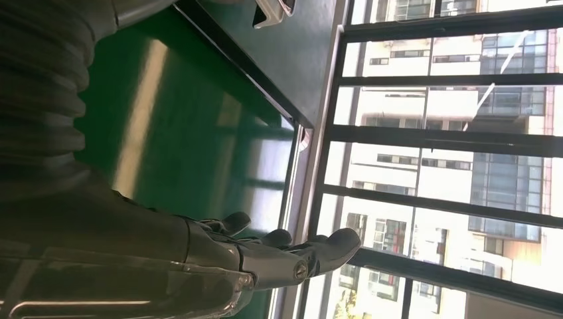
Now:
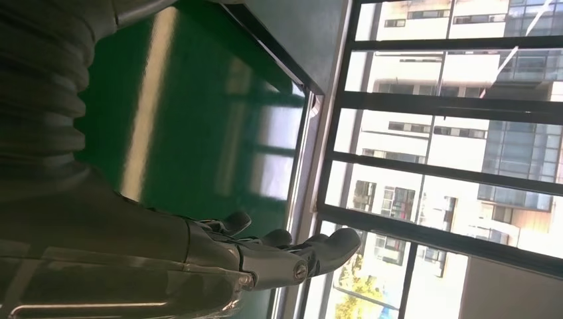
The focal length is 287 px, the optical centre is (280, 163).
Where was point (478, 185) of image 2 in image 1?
[467, 216]
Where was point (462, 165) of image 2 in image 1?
[451, 196]
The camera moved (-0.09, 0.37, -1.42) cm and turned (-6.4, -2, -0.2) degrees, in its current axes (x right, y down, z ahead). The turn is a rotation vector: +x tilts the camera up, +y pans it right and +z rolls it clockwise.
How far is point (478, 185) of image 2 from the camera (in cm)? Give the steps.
Same point in image 1: (467, 216)
Lens distortion: small
Corrected for the turn = (467, 216) rotated by (6.4, 2, 0.2) degrees = (479, 185)
Parallax in x = 479 - 478 = 1 px, too small to triangulate
Estimated depth ≈ 198.9 cm
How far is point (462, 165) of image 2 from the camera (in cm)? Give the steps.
Same point in image 1: (451, 196)
Lens distortion: small
Corrected for the turn = (451, 196) rotated by (6.4, 2, 0.2) degrees = (464, 165)
Parallax in x = 464 - 462 = 2 px, too small to triangulate
Estimated depth ≈ 203.7 cm
